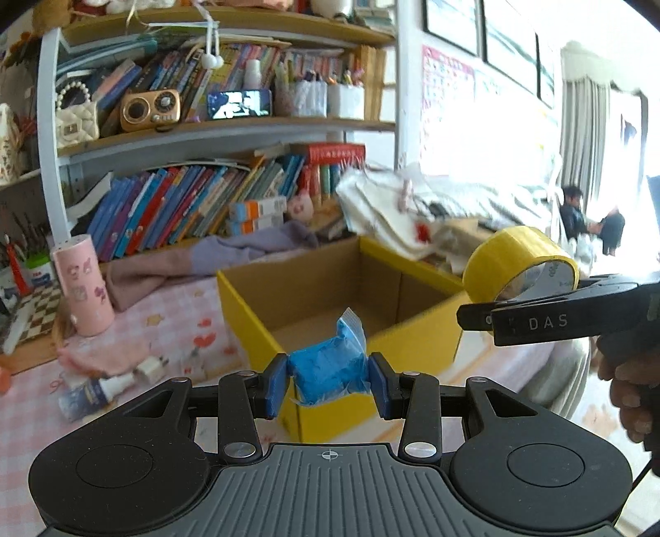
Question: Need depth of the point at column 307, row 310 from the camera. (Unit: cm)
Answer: The depth is 47.9 cm.

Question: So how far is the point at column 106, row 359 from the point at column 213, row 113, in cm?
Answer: About 55.0 cm.

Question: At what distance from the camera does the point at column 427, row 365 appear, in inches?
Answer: The depth is 13.4 in.

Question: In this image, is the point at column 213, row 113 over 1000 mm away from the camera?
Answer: nope

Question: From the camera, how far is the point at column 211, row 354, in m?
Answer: Roughly 0.400 m from the viewpoint.

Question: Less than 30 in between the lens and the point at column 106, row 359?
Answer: yep

